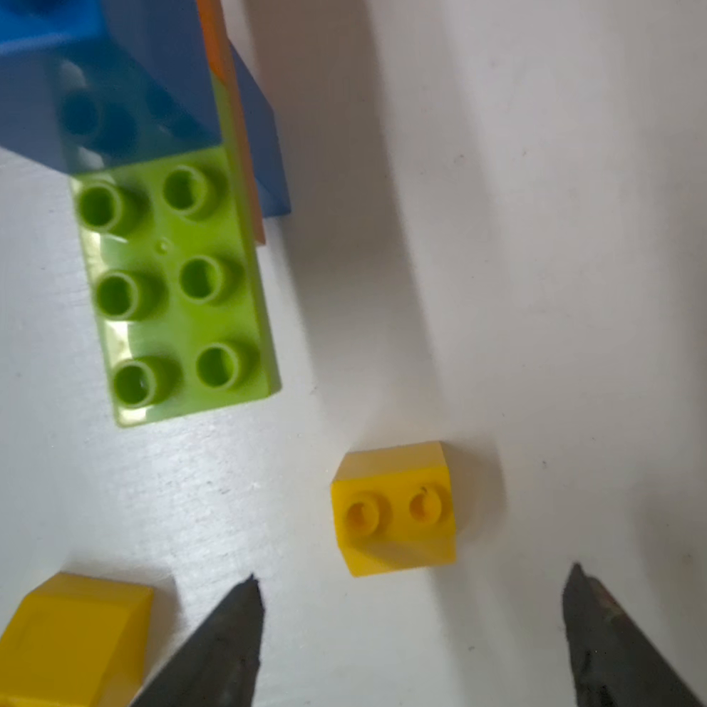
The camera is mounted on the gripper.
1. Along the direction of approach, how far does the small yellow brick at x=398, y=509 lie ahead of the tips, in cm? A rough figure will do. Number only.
3
